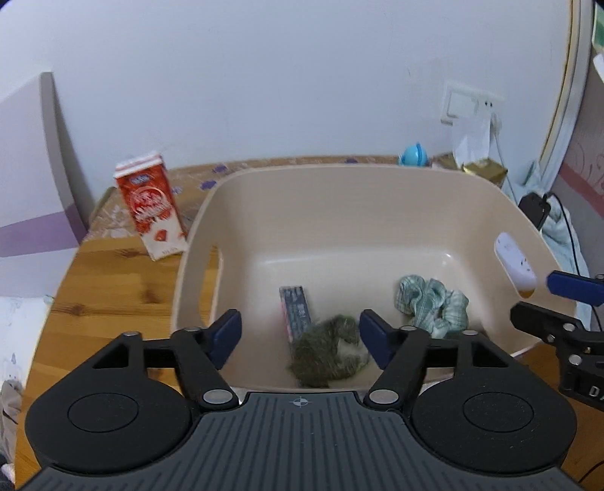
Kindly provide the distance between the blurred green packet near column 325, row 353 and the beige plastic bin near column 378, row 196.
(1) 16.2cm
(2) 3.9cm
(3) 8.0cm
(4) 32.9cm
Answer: 1
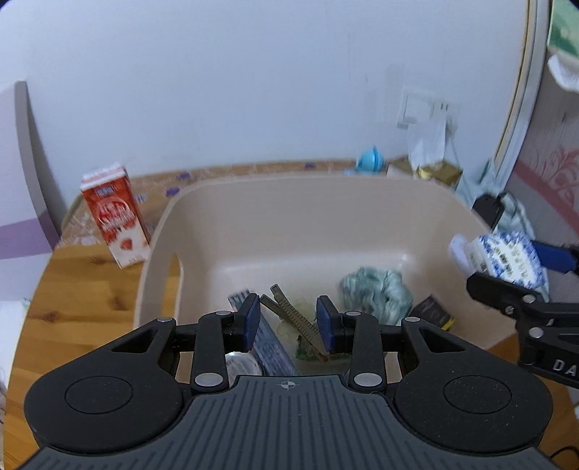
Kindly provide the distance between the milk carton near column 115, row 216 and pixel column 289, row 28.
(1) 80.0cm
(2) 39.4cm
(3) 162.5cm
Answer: 2
